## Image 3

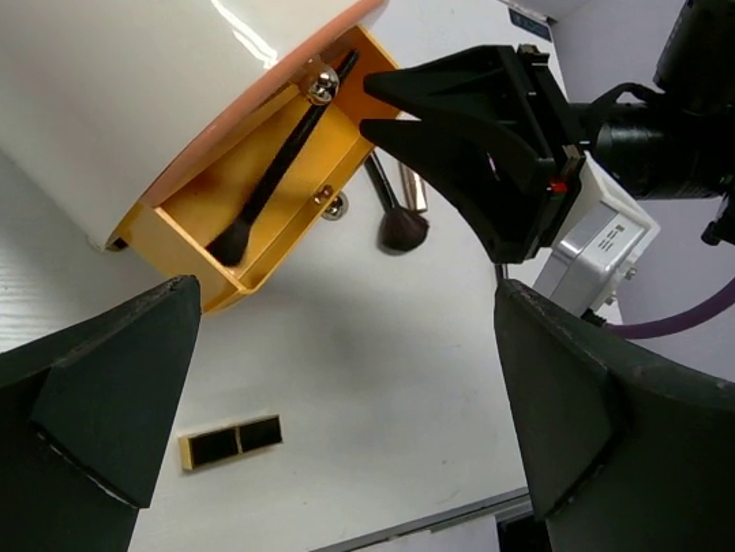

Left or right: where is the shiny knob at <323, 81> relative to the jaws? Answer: left
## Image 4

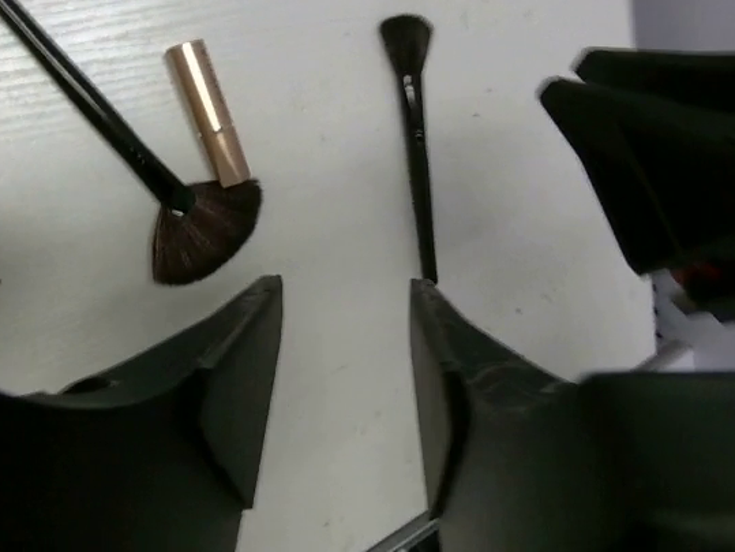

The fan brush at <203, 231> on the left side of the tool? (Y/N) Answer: Y
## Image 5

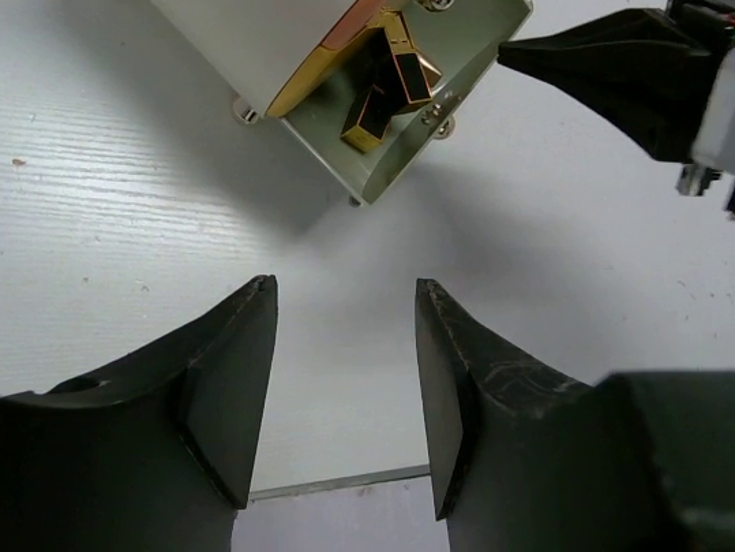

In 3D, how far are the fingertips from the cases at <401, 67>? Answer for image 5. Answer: about 0.25 m
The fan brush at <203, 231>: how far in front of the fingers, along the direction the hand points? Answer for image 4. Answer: about 0.11 m
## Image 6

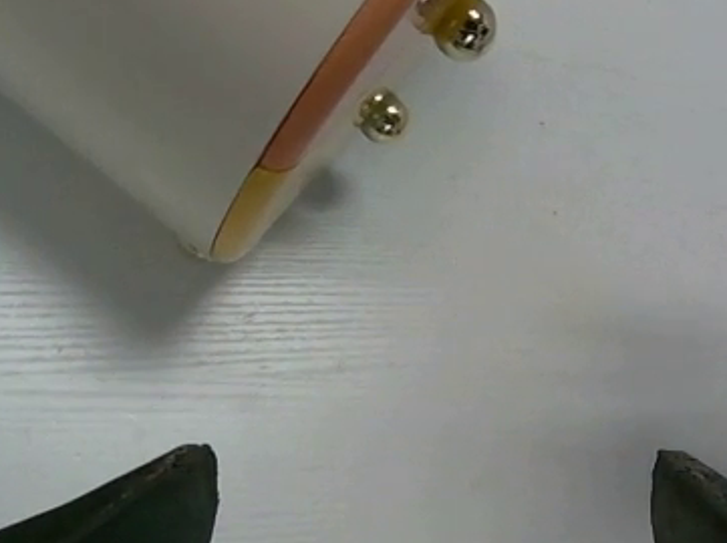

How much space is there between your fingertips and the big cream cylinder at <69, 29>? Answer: about 0.14 m
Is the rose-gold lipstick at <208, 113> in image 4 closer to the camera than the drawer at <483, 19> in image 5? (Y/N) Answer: Y
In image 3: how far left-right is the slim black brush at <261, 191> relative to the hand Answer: 0.07 m to the left
